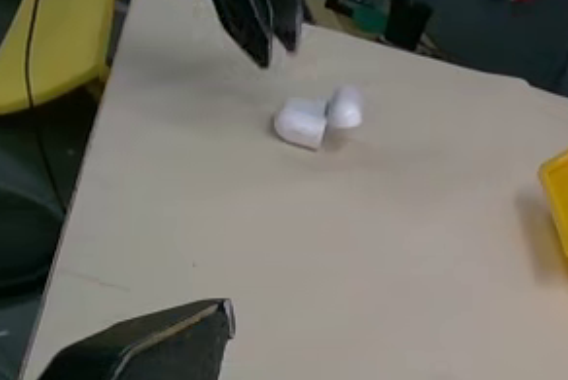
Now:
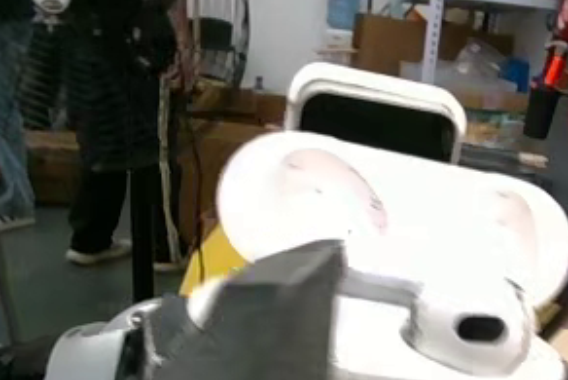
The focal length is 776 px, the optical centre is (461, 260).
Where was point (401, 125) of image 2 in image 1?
out of view
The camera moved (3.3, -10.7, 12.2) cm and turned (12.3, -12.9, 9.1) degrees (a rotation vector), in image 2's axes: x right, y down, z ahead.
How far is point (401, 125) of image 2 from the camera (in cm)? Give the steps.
In image 1: out of view, so can't triangulate
Estimated depth ≈ 18.6 cm
